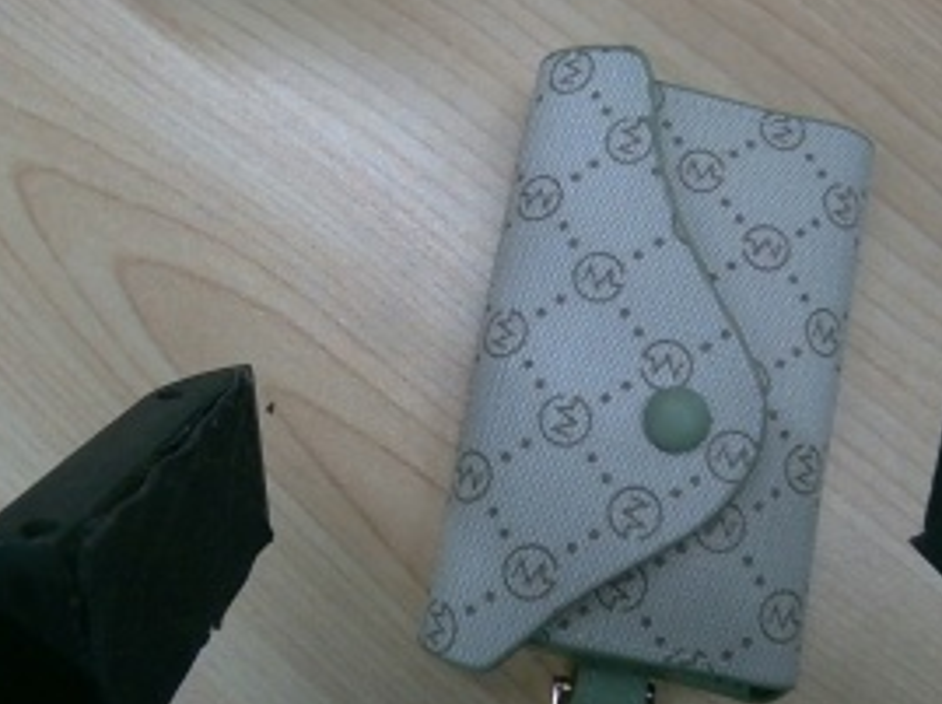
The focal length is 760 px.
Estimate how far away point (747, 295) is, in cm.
13.0
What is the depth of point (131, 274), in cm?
14.7
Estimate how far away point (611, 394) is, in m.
0.122
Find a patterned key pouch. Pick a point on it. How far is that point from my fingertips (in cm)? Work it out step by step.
Where the fingertips would meet: pixel (587, 394), depth ≈ 11.2 cm
Patterned key pouch: pixel (653, 404), depth ≈ 12.0 cm
Ahead = object depth - fingertip depth = 12.0 - 11.2 = 0.8 cm
Right of the fingertips ≈ 1.1 cm
Down from the fingertips ≈ 0.2 cm
Total distance = √(ahead² + right² + down²) = √(0.8² + 1.1² + 0.2²) = 1.4 cm
